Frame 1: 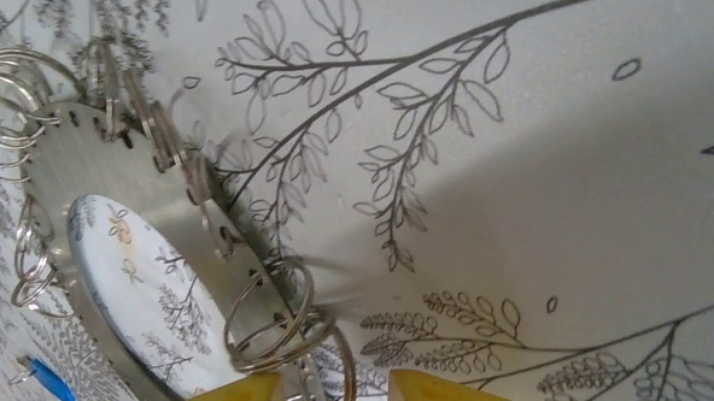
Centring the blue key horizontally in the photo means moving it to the right.
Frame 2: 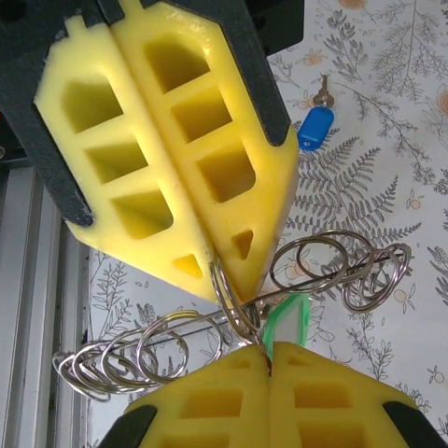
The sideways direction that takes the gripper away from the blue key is left.
